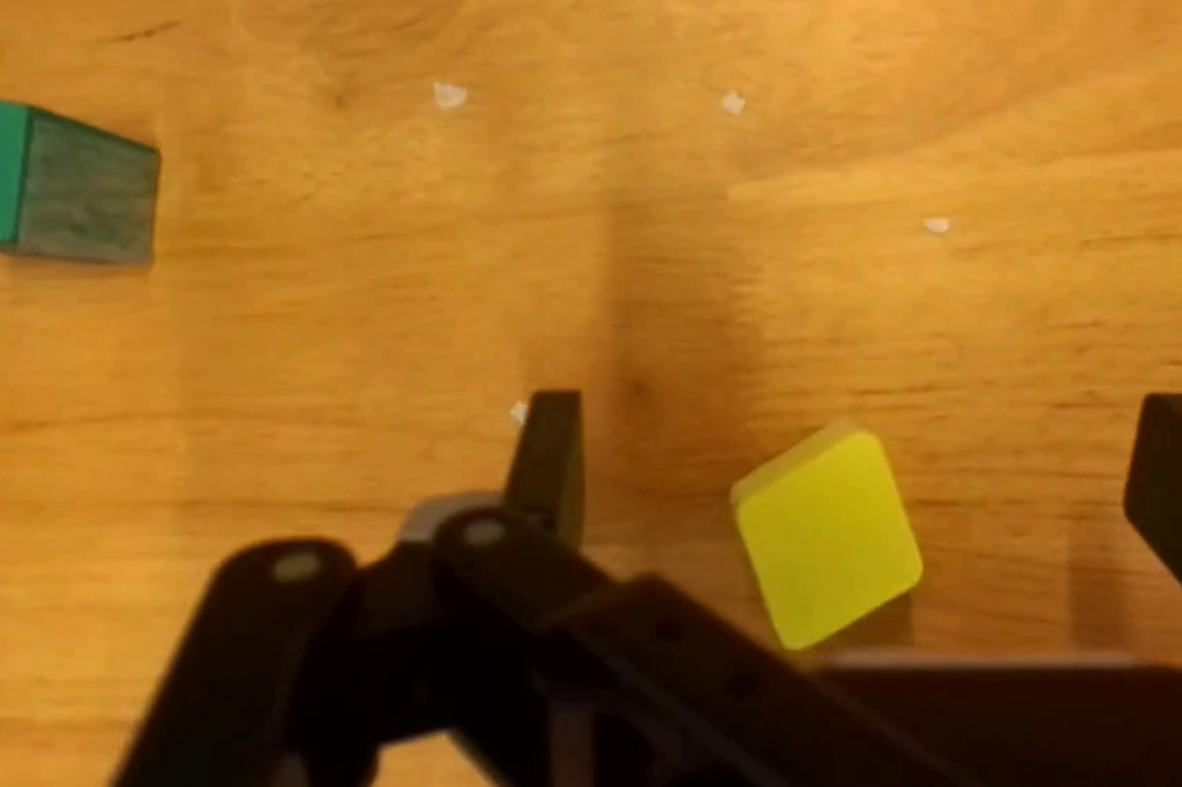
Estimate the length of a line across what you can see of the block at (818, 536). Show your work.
True size ≈ 3.0 cm
Edge pixels: (750, 562), (902, 505)
Size in pixels = sqrt((902 - 750)^2 + (562 - 505)^2) = 162 px
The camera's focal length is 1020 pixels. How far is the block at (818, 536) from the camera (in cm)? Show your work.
Depth = focal length * true size / size in pixels = 1020 * 3.0 / 162 = 18.9 cm
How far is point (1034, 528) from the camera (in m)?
0.212
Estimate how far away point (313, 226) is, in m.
0.229
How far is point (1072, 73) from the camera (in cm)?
21.3
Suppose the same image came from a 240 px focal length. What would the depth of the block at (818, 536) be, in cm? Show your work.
Depth = focal length * true size / size in pixels = 240 * 3.0 / 162 = 4.4 cm
